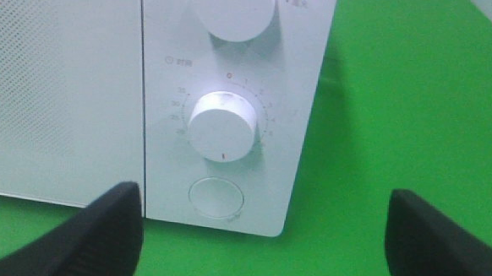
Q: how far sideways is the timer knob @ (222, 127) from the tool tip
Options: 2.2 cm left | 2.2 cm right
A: 2.2 cm left
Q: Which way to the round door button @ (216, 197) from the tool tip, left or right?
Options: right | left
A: left
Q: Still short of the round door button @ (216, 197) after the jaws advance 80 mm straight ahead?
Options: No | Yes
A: Yes
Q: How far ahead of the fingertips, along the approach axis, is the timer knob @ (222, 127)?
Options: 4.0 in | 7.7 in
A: 4.0 in
